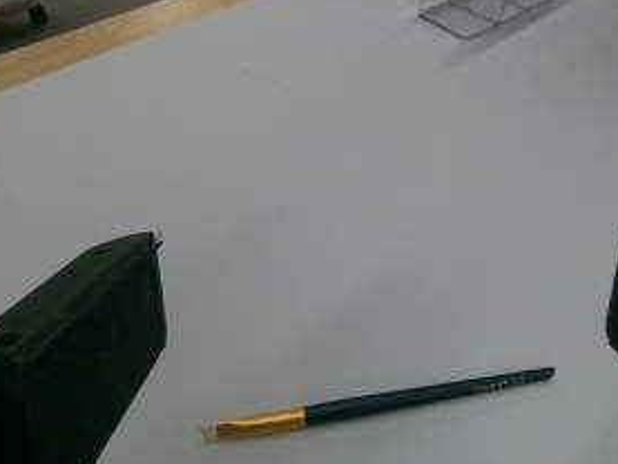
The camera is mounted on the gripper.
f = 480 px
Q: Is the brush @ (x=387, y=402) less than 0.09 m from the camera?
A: no
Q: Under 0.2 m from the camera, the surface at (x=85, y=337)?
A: yes
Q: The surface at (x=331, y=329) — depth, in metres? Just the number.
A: 0.226
